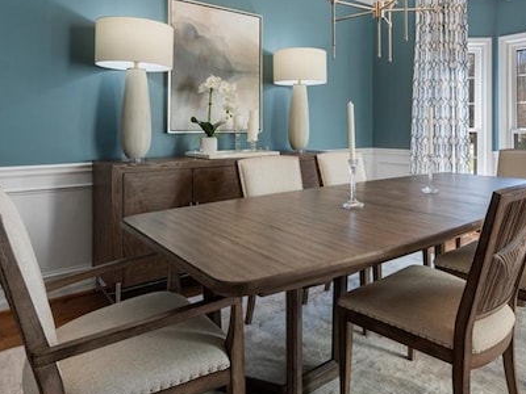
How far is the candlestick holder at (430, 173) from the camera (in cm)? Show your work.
Opposite edges: (427, 155), (431, 194)
Actual size ~ 22.2 cm
Apparent size = sqrt((431 - 427)**2 + (194 - 155)**2) = 39 px
Focal length ~ 410 px
Distance = focal length * actual size / apparent size = 410 * 22.2 / 39 = 233.4 cm
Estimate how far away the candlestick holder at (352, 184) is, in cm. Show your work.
Opposite edges: (353, 156), (353, 209)
Actual size ~ 23.9 cm
Apparent size = 209 - 156 = 53 px
Distance = focal length * actual size / apparent size = 410 * 23.9 / 53 = 184.9 cm
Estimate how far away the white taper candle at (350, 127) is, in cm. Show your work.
Opposite edges: (350, 100), (352, 159)
Actual size ~ 26.0 cm
Apparent size = sqrt((352 - 350)**2 + (159 - 100)**2) = 59 px
Distance = focal length * actual size / apparent size = 410 * 26.0 / 59 = 180.7 cm
